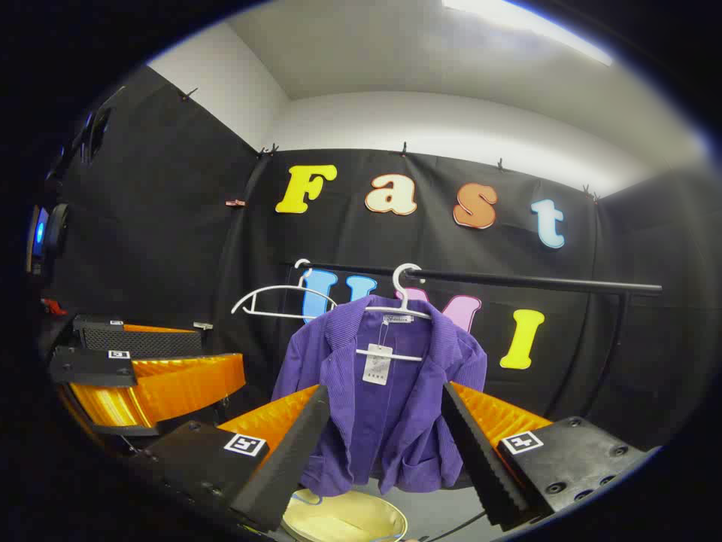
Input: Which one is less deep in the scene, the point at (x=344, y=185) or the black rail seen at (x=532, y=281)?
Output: the black rail seen at (x=532, y=281)
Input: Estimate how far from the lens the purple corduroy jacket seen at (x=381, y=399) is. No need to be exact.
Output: around 17 in
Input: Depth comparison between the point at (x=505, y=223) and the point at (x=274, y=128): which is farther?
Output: the point at (x=274, y=128)
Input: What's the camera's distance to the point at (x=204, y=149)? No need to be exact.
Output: around 36 in
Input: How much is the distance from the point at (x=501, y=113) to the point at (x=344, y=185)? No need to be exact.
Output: around 56 in
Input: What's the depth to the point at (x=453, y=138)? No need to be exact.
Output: around 47 in
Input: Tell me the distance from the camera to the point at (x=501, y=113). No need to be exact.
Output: around 47 in
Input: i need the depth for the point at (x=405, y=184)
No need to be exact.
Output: around 41 in
